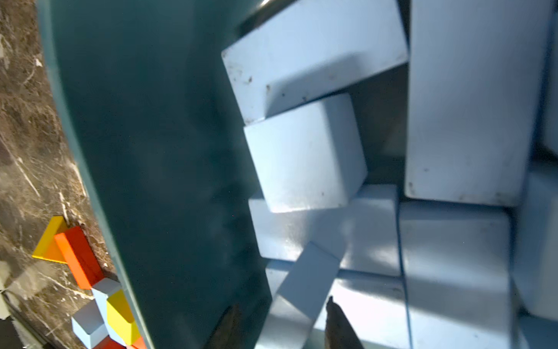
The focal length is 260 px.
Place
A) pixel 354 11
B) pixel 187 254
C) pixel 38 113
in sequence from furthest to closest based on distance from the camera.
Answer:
pixel 38 113
pixel 187 254
pixel 354 11

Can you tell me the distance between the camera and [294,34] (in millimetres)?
82

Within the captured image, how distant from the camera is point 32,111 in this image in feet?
0.76

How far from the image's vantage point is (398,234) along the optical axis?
8.8cm

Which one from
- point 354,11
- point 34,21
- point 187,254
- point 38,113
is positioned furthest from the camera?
point 38,113

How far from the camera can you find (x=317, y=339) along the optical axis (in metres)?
0.14

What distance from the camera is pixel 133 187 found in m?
0.08

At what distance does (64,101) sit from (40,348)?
0.71m

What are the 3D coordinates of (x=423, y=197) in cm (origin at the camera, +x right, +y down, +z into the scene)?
(4.5, 0.7, 8.0)

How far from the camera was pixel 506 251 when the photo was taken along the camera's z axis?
0.07 m

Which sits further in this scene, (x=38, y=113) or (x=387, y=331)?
(x=38, y=113)

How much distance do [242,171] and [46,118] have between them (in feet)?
0.71

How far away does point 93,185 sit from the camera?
0.248 feet

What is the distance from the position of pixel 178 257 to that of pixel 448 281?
94 mm

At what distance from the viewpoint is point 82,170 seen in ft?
0.25

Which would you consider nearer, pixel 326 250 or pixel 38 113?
pixel 326 250

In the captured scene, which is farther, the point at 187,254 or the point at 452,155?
the point at 187,254

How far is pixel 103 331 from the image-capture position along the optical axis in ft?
0.91

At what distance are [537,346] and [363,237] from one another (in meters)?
0.06

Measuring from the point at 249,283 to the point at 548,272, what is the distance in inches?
4.17

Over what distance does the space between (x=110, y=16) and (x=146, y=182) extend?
0.05 meters

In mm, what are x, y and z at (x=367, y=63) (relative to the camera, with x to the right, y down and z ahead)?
(26, -30, 75)

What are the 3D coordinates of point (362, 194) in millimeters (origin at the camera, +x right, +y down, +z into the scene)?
(30, 7, 92)
